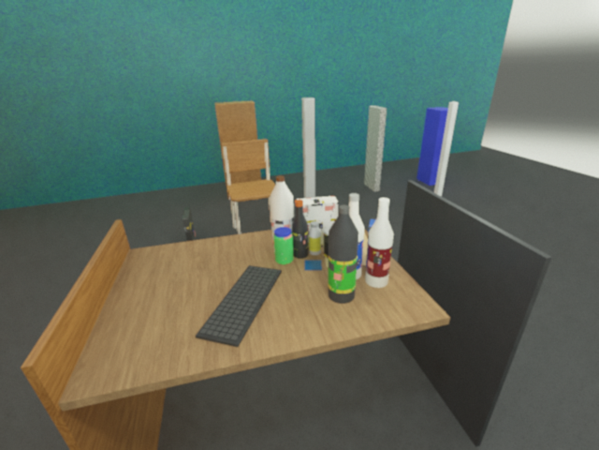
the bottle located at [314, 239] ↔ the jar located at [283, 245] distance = 139 millimeters
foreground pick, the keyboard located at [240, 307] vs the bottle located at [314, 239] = The keyboard
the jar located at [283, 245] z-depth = 1156 millimeters
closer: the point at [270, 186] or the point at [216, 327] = The point at [216, 327]
